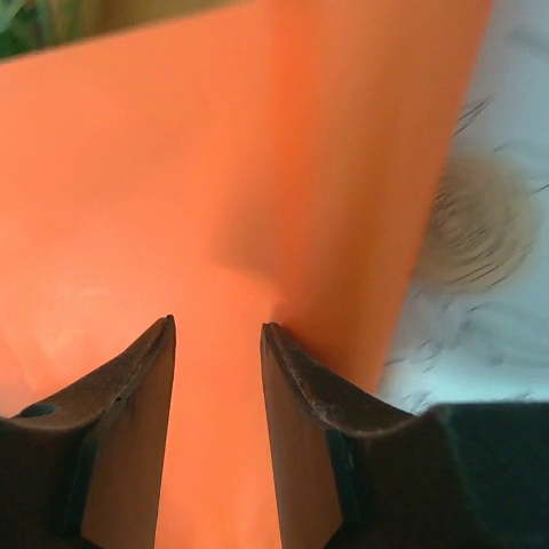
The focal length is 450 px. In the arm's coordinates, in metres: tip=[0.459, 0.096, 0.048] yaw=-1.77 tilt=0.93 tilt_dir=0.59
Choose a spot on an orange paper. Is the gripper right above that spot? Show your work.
Orange paper: at (94, 170)
Spot straight below the gripper: (251, 316)
Offset right in the image ≈ -0.054 m
Offset up in the image ≈ 0.050 m
Image right, in the arm's axes = (cos(yaw), sin(yaw)) = (cos(-1.77), sin(-1.77)) = (-0.198, -0.980)
Image up, in the arm's axes = (-sin(yaw), cos(yaw)) = (0.980, -0.198)
Move = offset right × image right + offset up × image up = -0.054 × (-0.198, -0.980) + 0.050 × (0.980, -0.198) = (0.060, 0.043) m
Target = tip + move = (0.459, 0.096) + (0.060, 0.043) = (0.519, 0.139) m
Length of the move = √(0.060² + 0.043²) = 0.074 m
Lined up (within 0.02 m)? 0.074 ≥ 0.02, so no
